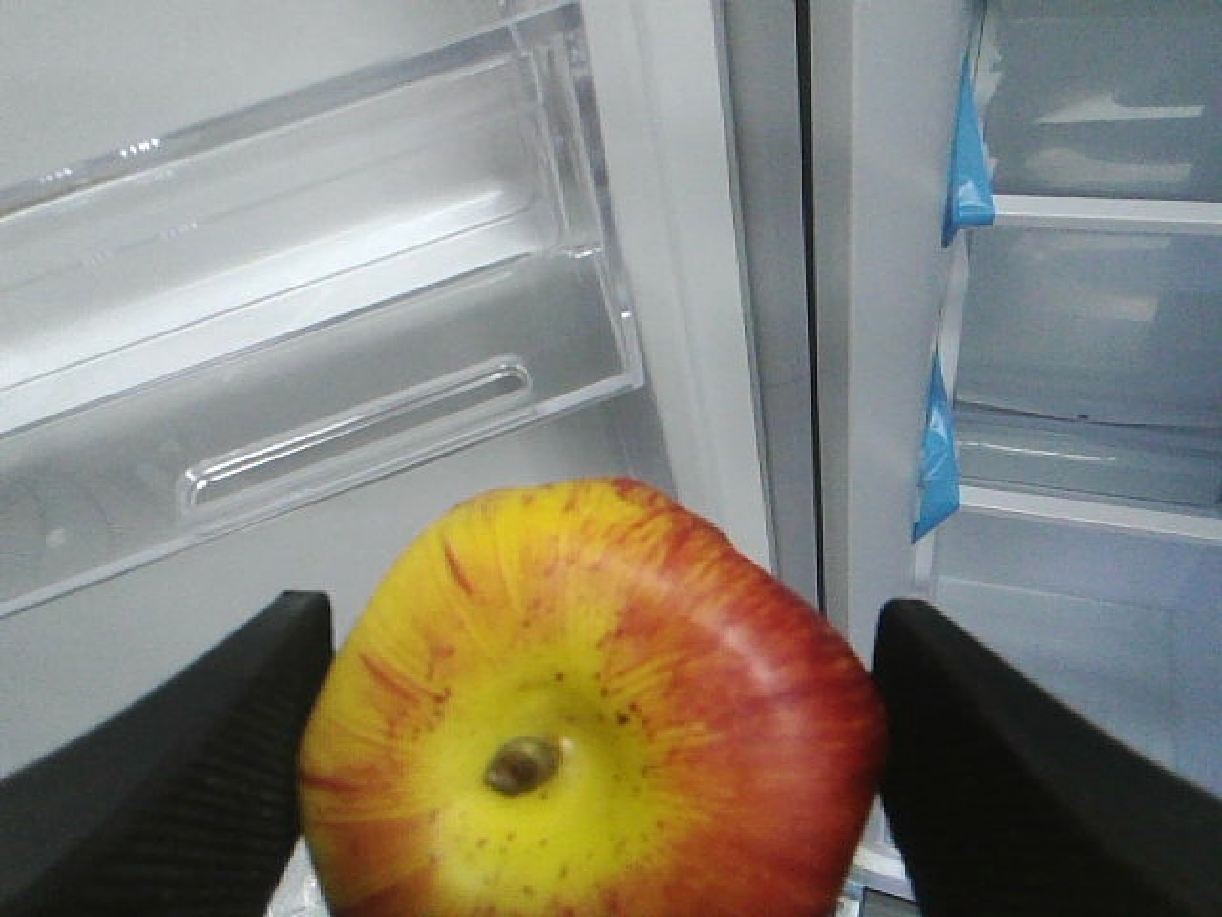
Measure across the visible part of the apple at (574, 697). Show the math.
True size ≈ 5.7 cm
Opposite edges: (319, 697), (875, 697)
Apparent size = 875 - 319 = 556 px
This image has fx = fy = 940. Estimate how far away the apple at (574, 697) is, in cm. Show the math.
Depth = focal length * true size / apparent size = 940 * 5.7 / 556 = 9.6 cm
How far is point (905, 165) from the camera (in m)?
0.283
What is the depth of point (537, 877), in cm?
8.8
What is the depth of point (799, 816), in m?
0.091
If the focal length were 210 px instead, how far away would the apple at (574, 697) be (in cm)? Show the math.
Depth = focal length * true size / apparent size = 210 * 5.7 / 556 = 2.2 cm
